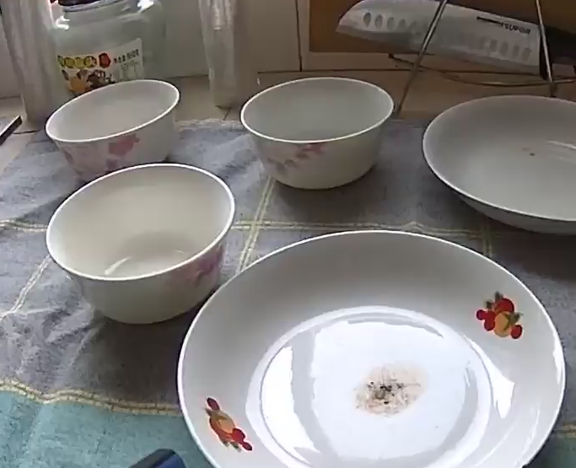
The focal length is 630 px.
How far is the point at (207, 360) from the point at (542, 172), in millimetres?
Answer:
Around 290 millimetres.
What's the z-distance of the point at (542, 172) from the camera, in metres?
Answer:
Around 0.443 metres.
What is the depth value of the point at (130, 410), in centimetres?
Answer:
Around 31.2 centimetres.
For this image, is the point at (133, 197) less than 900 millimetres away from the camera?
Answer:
Yep.
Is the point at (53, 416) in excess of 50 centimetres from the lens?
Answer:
Nope.
